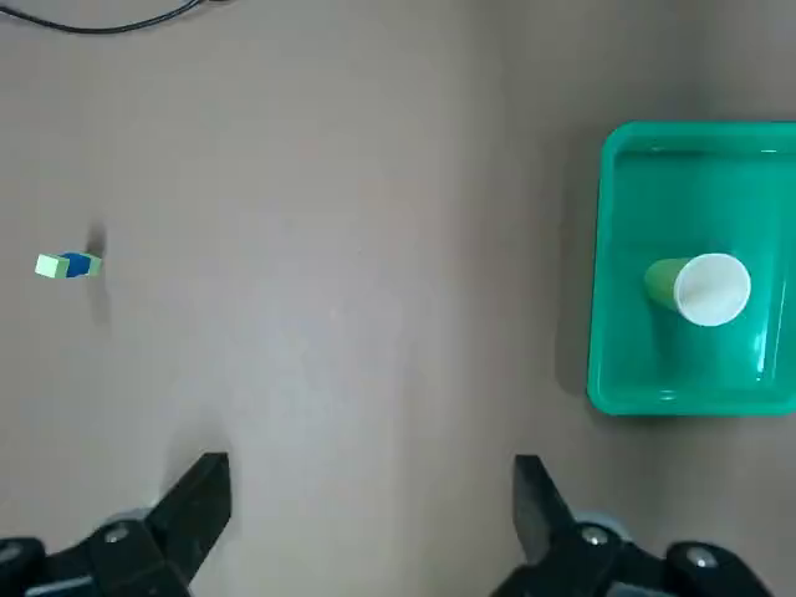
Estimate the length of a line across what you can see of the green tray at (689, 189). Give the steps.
Actual size ≈ 33.3 cm
Edge pixels: (691, 122), (691, 414)
Apparent size = 414 - 122 = 292 px
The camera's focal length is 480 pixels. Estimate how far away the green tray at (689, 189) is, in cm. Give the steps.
Depth = focal length · actual size / apparent size = 480 · 33.3 / 292 = 54.7 cm
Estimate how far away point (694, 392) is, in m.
0.583
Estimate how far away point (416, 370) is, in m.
0.590
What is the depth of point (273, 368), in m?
0.592
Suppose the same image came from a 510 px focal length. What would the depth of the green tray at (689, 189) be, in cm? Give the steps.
Depth = focal length · actual size / apparent size = 510 · 33.3 / 292 = 58.2 cm
